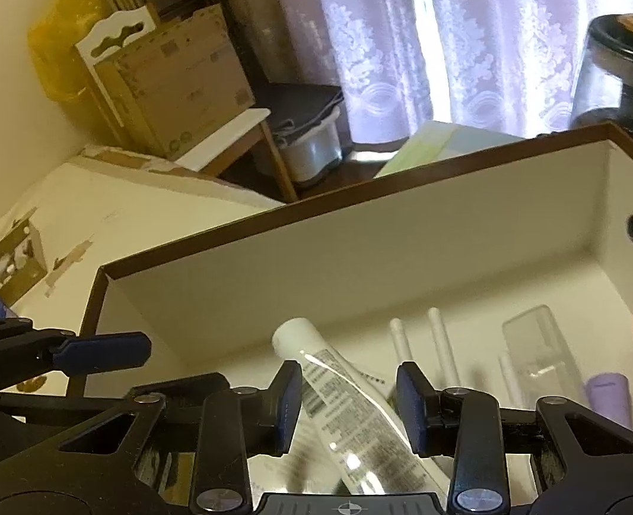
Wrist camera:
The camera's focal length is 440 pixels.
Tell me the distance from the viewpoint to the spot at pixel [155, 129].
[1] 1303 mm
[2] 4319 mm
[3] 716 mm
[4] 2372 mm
[1]

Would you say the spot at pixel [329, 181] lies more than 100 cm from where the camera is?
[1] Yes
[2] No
[1]

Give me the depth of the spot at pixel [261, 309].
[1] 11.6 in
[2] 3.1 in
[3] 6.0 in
[1]

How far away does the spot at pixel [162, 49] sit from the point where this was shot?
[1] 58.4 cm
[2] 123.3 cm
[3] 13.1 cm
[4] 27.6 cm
[2]

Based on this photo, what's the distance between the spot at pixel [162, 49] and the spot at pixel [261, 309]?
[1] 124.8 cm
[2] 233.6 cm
[1]

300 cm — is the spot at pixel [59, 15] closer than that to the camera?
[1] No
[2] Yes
[2]

